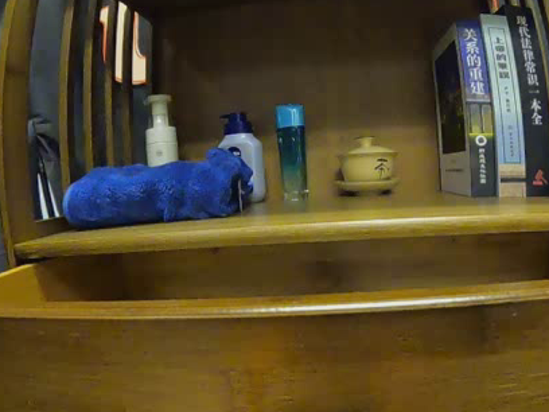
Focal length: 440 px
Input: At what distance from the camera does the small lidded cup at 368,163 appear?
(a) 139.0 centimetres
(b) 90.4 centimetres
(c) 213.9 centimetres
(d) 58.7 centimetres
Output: (d) 58.7 centimetres
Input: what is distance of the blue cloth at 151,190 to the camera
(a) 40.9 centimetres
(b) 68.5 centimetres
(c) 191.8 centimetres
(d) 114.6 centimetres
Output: (a) 40.9 centimetres
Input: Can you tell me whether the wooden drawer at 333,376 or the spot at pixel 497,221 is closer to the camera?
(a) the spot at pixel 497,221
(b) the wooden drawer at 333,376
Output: (b) the wooden drawer at 333,376
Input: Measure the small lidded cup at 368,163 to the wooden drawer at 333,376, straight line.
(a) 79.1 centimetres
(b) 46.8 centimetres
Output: (b) 46.8 centimetres
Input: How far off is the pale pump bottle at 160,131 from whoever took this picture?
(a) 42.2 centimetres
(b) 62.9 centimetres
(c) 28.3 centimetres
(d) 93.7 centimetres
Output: (b) 62.9 centimetres
